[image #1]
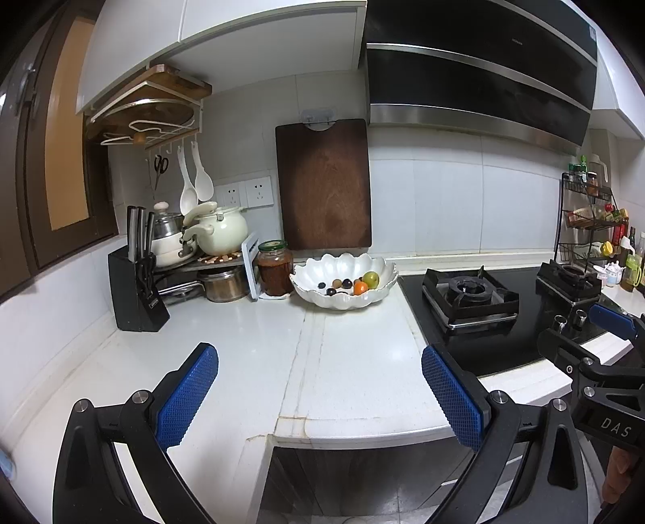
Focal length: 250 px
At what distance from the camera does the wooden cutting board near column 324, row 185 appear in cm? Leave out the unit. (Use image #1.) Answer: 69.4
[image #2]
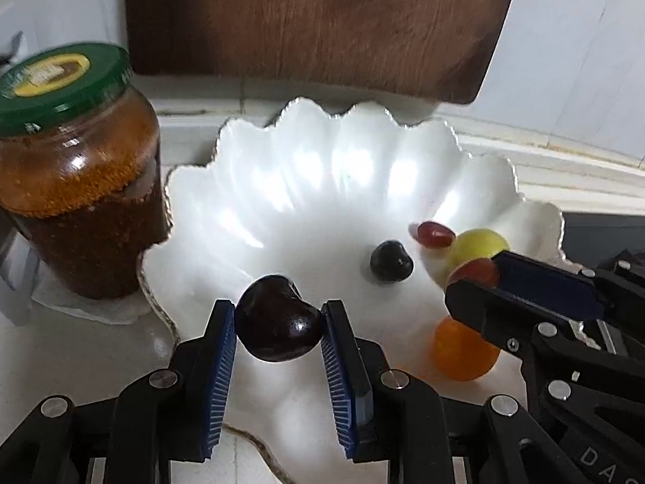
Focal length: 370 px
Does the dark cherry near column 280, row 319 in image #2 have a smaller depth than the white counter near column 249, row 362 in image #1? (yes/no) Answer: yes
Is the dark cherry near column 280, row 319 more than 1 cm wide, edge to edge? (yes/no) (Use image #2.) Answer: yes
